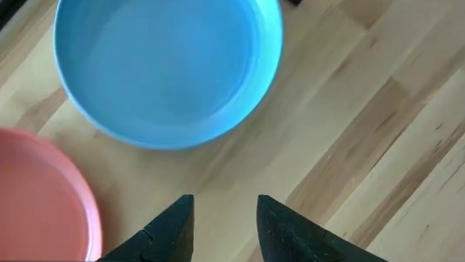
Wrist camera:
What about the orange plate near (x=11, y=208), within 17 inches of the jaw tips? Yep
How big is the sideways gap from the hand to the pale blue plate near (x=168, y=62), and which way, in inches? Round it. 2 inches left
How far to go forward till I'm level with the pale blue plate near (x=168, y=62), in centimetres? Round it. 19 centimetres
